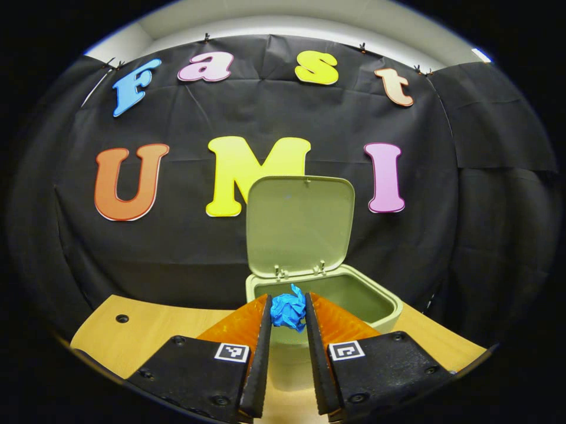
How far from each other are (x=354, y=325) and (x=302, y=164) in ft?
1.930

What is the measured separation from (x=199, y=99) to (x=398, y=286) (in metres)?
1.125

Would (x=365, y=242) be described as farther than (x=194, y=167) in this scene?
Yes

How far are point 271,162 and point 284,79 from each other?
429 millimetres

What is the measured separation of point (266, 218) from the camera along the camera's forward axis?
28.4 cm

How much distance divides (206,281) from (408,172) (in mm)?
862

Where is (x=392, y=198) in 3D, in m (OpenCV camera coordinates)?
(0.387, -0.056, 0.584)

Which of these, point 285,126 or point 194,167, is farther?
point 285,126

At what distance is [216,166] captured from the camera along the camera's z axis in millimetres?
539

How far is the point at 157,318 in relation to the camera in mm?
385

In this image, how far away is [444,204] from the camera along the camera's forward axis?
1.885 feet

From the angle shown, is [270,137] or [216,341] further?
[270,137]

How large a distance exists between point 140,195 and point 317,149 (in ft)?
2.037

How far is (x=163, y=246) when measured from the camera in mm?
483

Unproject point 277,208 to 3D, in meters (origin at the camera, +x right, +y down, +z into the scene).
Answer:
(-0.008, -0.006, 0.283)

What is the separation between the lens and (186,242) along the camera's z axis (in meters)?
0.506

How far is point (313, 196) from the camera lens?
28.9cm

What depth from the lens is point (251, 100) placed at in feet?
1.846

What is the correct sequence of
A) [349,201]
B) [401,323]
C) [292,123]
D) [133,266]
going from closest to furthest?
1. [349,201]
2. [401,323]
3. [133,266]
4. [292,123]

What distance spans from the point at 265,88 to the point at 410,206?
30.09 inches

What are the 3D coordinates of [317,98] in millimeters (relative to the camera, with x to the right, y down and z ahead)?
(134, -526, 625)

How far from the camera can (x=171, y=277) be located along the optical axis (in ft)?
1.601

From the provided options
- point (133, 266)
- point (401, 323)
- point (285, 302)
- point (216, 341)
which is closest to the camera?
point (216, 341)
